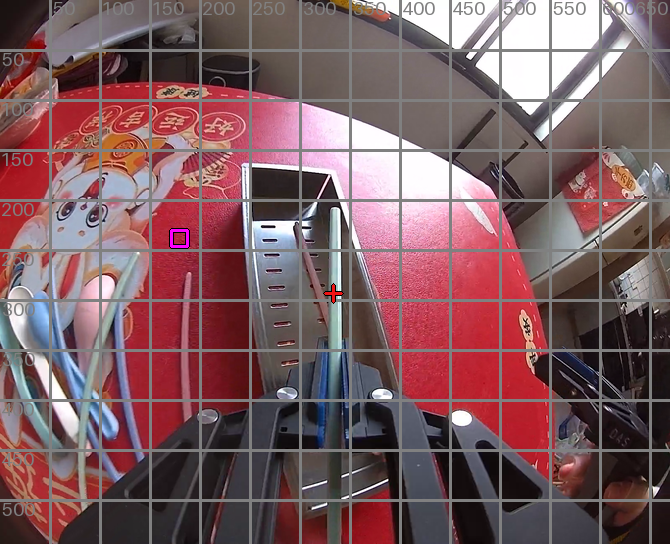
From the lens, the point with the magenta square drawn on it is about 197 mm away.
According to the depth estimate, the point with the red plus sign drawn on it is 123 mm from the camera.
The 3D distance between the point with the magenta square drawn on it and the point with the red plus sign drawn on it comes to 160 mm.
